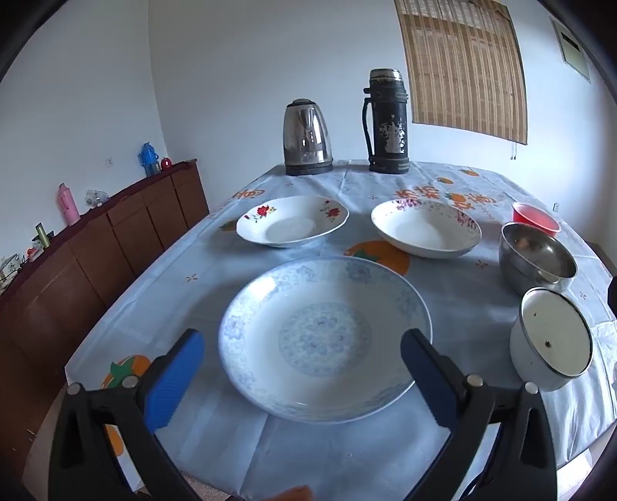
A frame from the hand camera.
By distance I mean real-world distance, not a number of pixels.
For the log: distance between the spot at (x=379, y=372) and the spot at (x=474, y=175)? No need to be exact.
around 82 centimetres
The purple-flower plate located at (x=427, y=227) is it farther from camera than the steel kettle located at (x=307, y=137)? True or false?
false
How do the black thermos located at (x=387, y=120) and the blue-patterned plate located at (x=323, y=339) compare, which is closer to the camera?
the blue-patterned plate
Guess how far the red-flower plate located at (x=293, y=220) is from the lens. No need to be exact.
around 41 centimetres
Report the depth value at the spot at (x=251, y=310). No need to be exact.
around 22 centimetres
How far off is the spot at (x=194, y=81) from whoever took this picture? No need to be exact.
around 167 centimetres
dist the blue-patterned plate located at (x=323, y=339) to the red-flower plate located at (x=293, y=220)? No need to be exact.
around 26 centimetres
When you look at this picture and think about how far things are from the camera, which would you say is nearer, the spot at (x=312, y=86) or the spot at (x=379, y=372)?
the spot at (x=379, y=372)
